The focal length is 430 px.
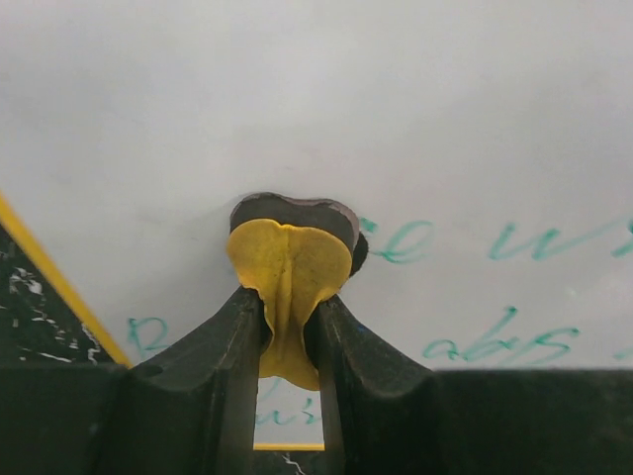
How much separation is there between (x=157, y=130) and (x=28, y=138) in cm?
4.1

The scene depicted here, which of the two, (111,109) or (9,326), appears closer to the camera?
(111,109)

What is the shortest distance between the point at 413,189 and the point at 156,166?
0.263 ft

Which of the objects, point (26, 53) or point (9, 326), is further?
point (9, 326)

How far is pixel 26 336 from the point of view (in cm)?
24.7

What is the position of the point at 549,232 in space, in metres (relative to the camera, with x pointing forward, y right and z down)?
(0.147, 0.078, -0.002)

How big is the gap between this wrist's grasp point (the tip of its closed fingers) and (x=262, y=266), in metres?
0.03

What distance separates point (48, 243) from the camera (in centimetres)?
14.5

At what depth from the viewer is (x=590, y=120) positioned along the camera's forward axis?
12.3 cm

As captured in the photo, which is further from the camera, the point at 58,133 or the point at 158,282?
the point at 158,282

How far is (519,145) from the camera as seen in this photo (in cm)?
12.7

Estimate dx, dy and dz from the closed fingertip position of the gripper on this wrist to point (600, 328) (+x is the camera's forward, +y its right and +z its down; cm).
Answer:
(2.9, 12.6, 1.8)

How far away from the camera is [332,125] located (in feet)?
0.40

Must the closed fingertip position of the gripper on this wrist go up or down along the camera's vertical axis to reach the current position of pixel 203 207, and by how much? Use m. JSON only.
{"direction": "up", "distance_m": 0.029}

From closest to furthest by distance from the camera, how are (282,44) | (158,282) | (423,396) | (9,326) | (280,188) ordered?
(423,396), (282,44), (280,188), (158,282), (9,326)

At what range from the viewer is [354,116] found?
0.12 metres

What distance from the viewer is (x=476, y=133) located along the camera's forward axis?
0.12 metres

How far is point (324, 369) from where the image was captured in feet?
0.35

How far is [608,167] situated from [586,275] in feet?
0.15

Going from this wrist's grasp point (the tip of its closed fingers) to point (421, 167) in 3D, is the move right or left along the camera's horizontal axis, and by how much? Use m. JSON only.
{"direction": "right", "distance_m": 0.042}

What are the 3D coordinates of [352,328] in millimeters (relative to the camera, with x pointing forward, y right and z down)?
(103, 9, 22)

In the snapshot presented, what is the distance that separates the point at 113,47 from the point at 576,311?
0.607 ft

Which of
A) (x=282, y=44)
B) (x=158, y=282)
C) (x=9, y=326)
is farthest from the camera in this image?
(x=9, y=326)

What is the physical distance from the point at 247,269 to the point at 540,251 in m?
0.10

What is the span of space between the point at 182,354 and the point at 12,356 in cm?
22.9

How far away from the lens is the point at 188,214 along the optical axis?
0.457 feet

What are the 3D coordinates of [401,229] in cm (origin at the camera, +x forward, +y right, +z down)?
(14.4, 2.8, -0.3)
